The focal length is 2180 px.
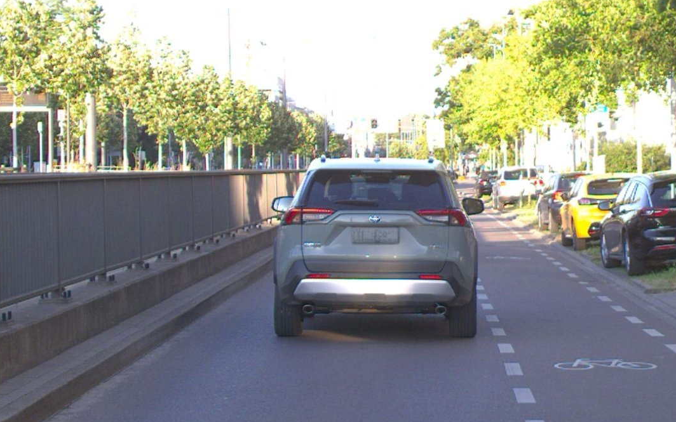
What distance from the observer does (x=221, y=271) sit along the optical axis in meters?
26.6

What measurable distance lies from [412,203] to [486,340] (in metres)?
1.64

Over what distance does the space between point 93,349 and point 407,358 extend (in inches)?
112

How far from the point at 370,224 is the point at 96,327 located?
9.26 feet

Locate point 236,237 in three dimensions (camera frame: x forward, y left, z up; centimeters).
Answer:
(2998, 140, -36)

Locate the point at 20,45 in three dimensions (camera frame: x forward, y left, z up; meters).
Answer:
(52.91, 7.67, 3.97)

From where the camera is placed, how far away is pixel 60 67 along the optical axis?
52.3 metres

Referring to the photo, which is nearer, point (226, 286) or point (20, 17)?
point (226, 286)

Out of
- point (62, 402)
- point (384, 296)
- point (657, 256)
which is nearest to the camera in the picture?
point (62, 402)

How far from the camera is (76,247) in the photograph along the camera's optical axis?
17341 millimetres

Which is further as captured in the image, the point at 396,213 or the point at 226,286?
the point at 226,286

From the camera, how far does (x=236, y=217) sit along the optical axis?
99.8 feet

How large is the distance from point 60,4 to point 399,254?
3487cm

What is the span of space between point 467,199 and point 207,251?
8.66 metres

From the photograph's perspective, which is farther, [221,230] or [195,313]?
[221,230]

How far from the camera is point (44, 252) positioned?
52.7ft

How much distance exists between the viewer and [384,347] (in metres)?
19.3

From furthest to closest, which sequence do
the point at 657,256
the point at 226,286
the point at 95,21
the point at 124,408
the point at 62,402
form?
1. the point at 95,21
2. the point at 657,256
3. the point at 226,286
4. the point at 124,408
5. the point at 62,402

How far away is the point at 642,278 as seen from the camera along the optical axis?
3124 centimetres

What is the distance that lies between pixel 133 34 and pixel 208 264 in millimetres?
48193

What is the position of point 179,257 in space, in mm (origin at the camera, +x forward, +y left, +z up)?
(24040, 1741, -509)

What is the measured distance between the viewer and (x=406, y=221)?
740 inches

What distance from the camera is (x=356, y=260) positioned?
1878 cm
